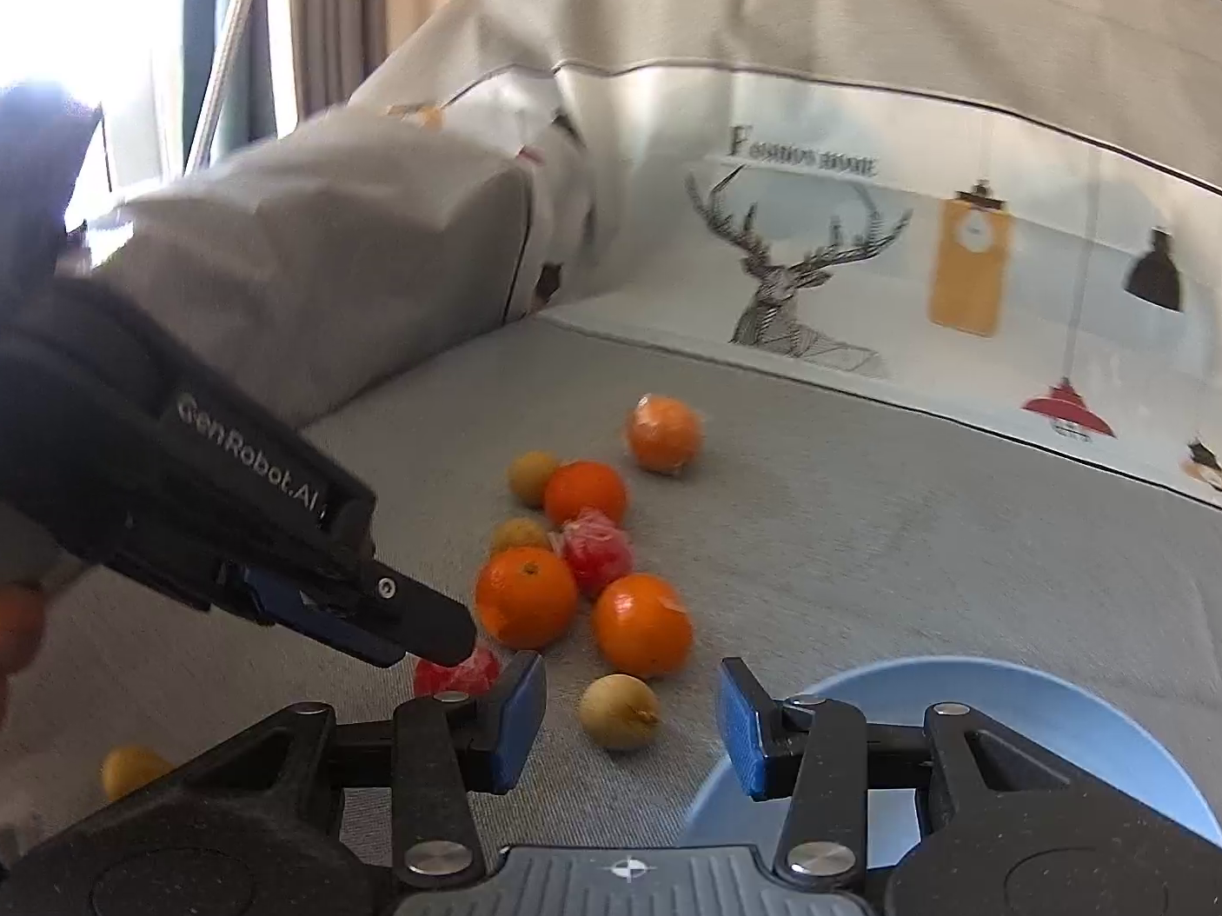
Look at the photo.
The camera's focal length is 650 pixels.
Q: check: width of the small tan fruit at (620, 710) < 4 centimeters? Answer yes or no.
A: yes
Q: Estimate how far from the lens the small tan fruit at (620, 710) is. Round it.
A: 20 centimeters
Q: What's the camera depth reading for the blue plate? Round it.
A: 19 centimeters
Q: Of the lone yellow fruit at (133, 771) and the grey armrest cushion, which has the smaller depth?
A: the lone yellow fruit
